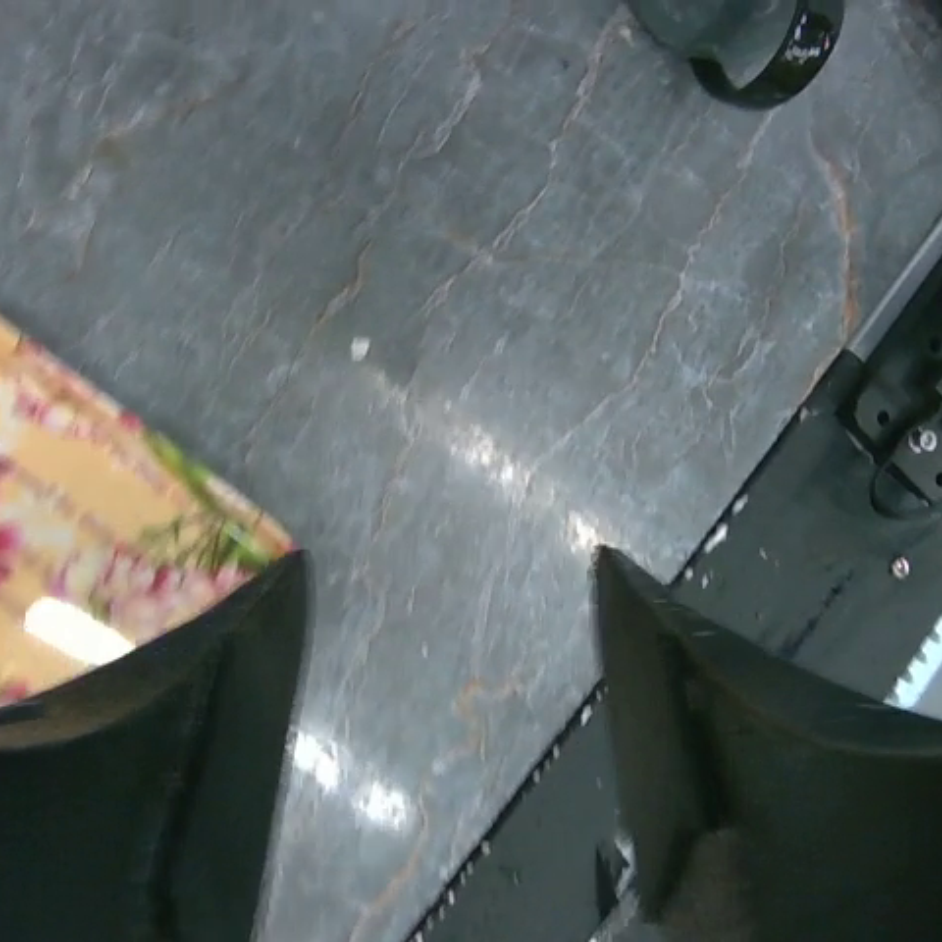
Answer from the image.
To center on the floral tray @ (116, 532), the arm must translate left.
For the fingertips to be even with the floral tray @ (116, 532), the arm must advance 6 cm.
